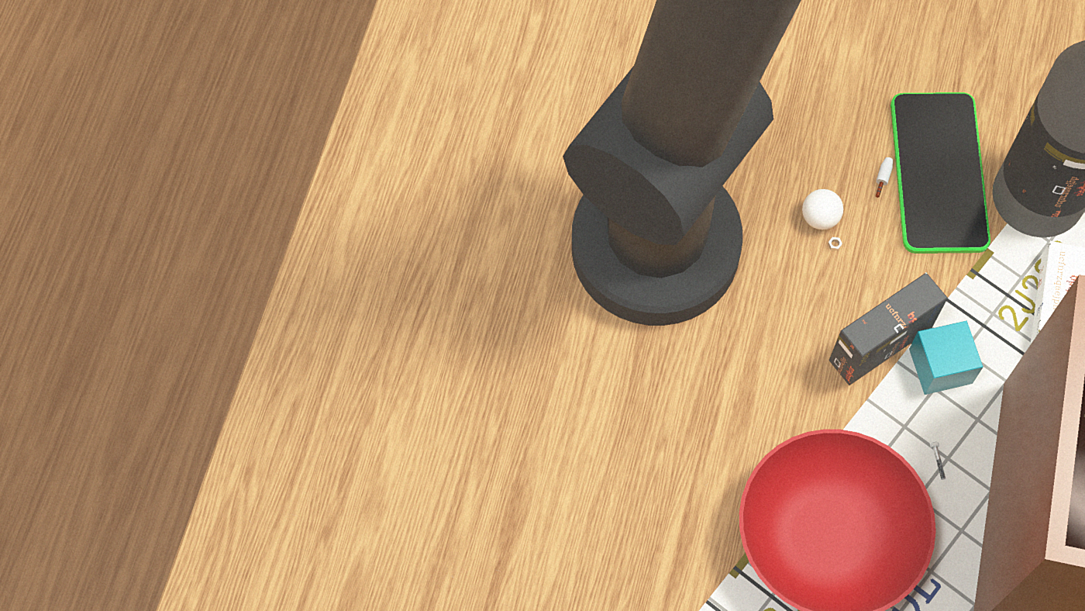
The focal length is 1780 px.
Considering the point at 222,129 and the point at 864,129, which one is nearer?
the point at 864,129

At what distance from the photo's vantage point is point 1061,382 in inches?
46.58

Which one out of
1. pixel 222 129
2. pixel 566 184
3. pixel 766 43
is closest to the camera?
pixel 766 43

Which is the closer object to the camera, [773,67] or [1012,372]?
[1012,372]

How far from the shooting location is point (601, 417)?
1396mm

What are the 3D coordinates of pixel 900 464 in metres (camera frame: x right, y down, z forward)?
(0.270, 0.119, 1.338)

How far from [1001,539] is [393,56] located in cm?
64.2

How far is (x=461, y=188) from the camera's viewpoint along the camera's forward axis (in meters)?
1.472

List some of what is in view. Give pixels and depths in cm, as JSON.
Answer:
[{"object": "plug", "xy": [883, 174], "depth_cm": 146.2}, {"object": "bowl", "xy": [837, 522], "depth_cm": 135.6}]

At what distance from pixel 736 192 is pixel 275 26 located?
1.302 m

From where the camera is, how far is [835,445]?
1.354 metres

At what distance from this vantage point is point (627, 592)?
1.344 meters

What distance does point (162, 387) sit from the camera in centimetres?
239.7

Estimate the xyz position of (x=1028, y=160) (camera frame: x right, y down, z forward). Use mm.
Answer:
(373, -111, 1364)

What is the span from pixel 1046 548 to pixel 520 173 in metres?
0.553

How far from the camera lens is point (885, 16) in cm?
152.9

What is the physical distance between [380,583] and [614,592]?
0.177 m

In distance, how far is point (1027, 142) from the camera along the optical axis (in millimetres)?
1356
